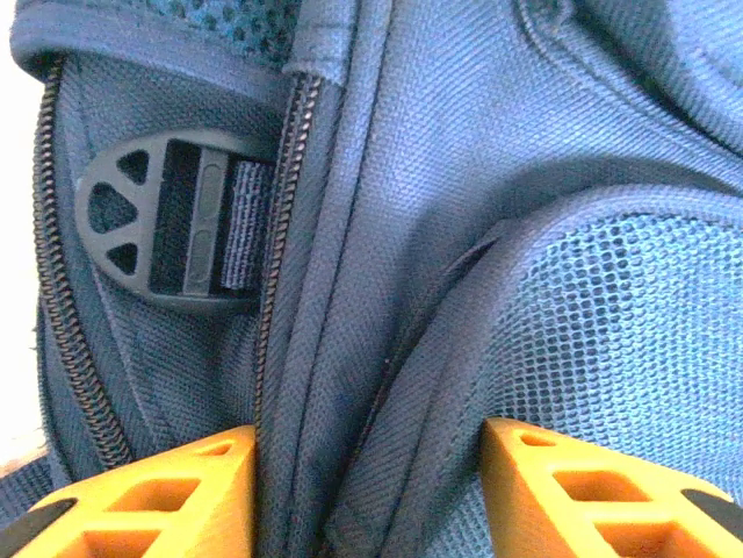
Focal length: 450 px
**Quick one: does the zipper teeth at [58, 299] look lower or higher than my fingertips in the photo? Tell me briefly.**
The zipper teeth at [58, 299] is higher in the photo.

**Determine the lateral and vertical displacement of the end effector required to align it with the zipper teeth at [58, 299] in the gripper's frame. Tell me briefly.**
Move 62mm to the left and 29mm up.

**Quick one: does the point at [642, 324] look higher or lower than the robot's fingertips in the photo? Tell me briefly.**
The point at [642, 324] is higher in the photo.

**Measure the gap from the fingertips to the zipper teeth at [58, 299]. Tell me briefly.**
Something like 69mm.

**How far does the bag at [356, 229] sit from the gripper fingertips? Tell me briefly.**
Around 45mm, I'd say.

